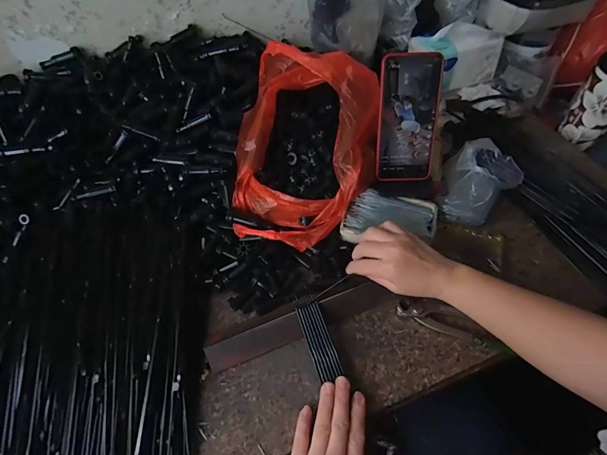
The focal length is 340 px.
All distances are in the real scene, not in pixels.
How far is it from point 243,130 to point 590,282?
508mm

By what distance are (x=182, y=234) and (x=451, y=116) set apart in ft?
1.699

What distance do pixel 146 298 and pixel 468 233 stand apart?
45.5 centimetres

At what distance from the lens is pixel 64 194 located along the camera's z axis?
532 millimetres

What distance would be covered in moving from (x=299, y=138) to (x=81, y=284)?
0.349 meters

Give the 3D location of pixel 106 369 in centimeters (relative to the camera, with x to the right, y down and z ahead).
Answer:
(-21.8, 15.7, 38.1)

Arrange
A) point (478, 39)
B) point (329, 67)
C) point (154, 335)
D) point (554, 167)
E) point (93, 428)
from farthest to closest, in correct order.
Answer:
1. point (478, 39)
2. point (554, 167)
3. point (329, 67)
4. point (154, 335)
5. point (93, 428)

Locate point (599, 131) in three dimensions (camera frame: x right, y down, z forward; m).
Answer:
(0.521, -0.169, 0.605)

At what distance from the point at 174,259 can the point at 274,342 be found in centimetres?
17.1

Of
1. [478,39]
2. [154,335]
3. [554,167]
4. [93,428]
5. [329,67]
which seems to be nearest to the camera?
[93,428]

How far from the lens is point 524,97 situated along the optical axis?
0.661 m

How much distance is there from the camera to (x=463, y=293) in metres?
0.375

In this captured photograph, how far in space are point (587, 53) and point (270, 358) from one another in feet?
2.634

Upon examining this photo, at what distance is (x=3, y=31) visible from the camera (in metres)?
0.530

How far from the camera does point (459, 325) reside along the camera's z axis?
16.69 inches

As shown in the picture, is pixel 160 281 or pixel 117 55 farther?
pixel 117 55

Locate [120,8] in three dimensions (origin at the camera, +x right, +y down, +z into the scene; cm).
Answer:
(-30.0, -36.0, 56.4)

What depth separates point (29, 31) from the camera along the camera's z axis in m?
0.541

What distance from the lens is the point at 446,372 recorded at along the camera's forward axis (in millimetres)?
401

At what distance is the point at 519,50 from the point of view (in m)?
0.670

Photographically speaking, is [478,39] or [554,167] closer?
[554,167]

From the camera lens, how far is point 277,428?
376 mm

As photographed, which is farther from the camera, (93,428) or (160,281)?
(160,281)
